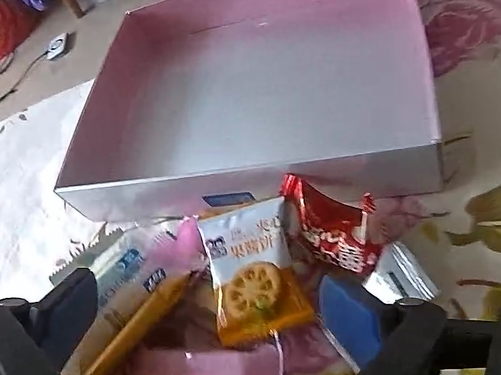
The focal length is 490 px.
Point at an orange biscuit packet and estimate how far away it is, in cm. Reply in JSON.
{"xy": [258, 292], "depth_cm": 23.2}
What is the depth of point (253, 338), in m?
0.232
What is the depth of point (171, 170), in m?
0.352
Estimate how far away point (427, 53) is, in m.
0.251
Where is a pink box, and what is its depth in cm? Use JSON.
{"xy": [225, 88], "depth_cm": 37.6}
